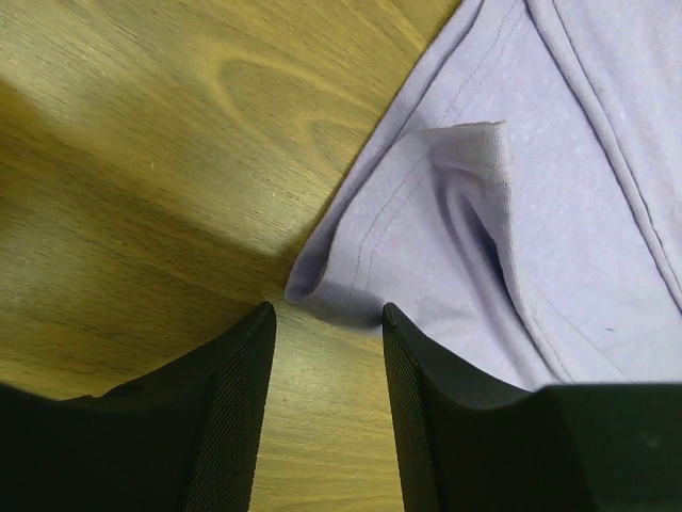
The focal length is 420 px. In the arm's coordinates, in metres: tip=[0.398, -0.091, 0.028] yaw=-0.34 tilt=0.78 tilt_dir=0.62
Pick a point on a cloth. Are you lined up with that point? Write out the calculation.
Cloth: at (507, 207)
Going straight down, the gripper lands at: (317, 307)
Error right in the picture ≈ 0.057 m
Error up in the picture ≈ 0.037 m
Picture right, in the arm's axes = (cos(yaw), sin(yaw)) = (cos(-0.34), sin(-0.34)) = (0.943, -0.333)
Picture up, in the arm's axes = (-sin(yaw), cos(yaw)) = (0.333, 0.943)
Move = error right × picture right + error up × picture up = 0.057 × (0.943, -0.333) + 0.037 × (0.333, 0.943) = (0.066, 0.016) m
Goal = tip + move = (0.398, -0.091) + (0.066, 0.016) = (0.464, -0.075) m
Distance to move = √(0.066² + 0.016²) = 0.068 m
Lined up (within 0.02 m)? 0.068 ≥ 0.02, so no
